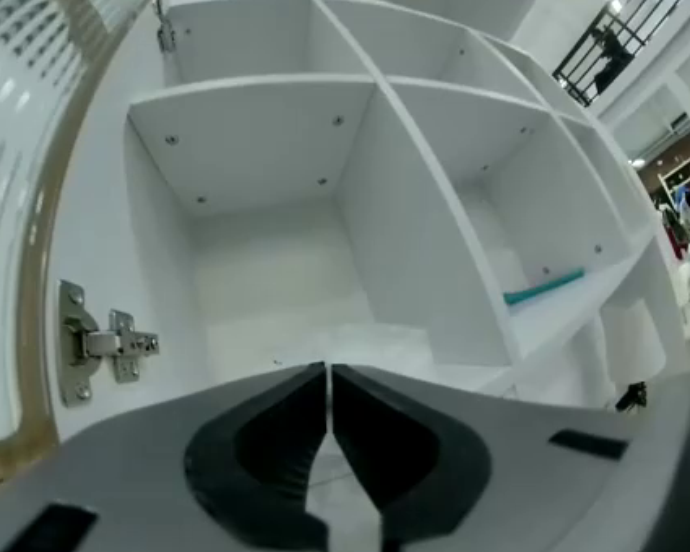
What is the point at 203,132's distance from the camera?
0.219 metres

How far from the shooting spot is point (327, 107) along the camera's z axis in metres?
0.244

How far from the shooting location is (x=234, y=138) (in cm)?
24.4

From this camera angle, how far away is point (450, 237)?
0.673 ft

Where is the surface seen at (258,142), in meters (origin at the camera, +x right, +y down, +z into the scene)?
(-0.107, -0.165, 0.264)

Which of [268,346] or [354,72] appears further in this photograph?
[268,346]

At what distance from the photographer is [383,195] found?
288 mm

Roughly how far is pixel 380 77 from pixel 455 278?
23.9cm

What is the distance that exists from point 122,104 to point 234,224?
258mm

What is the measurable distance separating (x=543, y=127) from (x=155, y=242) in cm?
67.8

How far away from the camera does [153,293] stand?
0.642 ft

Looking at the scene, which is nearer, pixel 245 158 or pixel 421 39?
pixel 245 158

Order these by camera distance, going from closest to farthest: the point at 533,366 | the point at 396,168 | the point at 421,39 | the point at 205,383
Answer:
1. the point at 533,366
2. the point at 396,168
3. the point at 205,383
4. the point at 421,39

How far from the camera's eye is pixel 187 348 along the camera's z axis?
25.3 centimetres

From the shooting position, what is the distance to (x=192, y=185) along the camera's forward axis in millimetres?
295

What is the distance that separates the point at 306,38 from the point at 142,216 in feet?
1.597

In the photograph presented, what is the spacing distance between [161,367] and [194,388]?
0.248 ft

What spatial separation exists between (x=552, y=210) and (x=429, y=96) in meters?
0.371

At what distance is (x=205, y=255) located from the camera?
0.364m

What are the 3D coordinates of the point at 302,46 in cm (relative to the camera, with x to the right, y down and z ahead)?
(-8.3, -48.3, 37.8)

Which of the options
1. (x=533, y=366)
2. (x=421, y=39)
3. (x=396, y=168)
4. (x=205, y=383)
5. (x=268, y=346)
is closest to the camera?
(x=533, y=366)

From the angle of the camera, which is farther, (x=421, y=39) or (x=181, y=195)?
(x=421, y=39)

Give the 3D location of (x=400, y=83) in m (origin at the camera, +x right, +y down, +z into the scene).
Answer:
(0.069, -0.224, 0.233)
